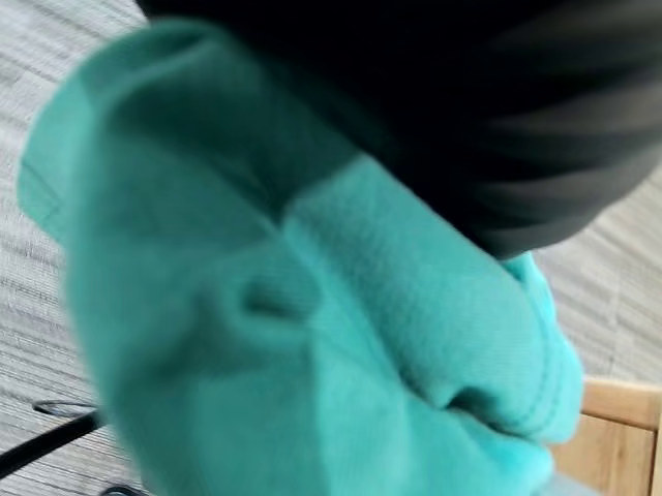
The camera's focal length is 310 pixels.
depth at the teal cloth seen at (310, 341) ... 2.4 inches
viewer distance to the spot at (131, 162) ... 2.5 inches
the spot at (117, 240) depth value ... 2.5 inches
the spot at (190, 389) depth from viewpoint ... 2.4 inches
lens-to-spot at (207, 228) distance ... 2.5 inches
